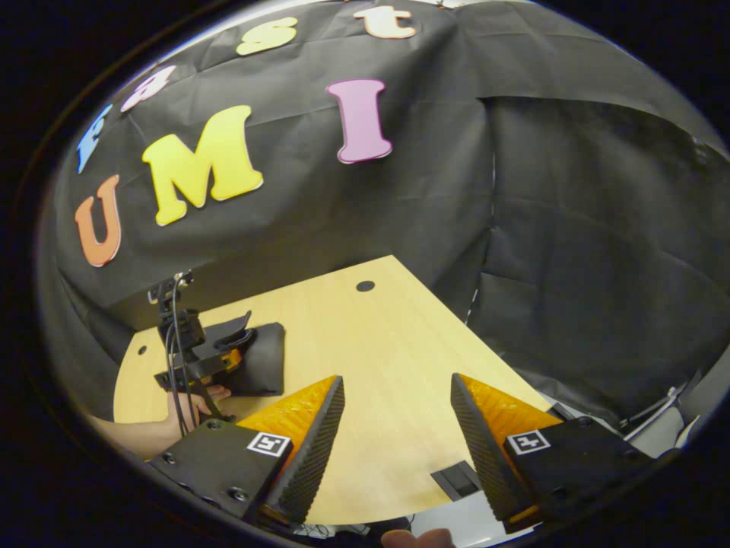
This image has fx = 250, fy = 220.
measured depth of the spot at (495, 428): 72 millimeters
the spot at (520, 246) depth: 705 millimeters
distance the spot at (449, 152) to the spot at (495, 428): 788 millimeters
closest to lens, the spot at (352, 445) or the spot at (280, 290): the spot at (352, 445)
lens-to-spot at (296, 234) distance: 658 millimeters
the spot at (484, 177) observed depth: 682 millimeters
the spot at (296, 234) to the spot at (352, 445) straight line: 585 millimeters
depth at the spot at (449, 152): 641 millimeters
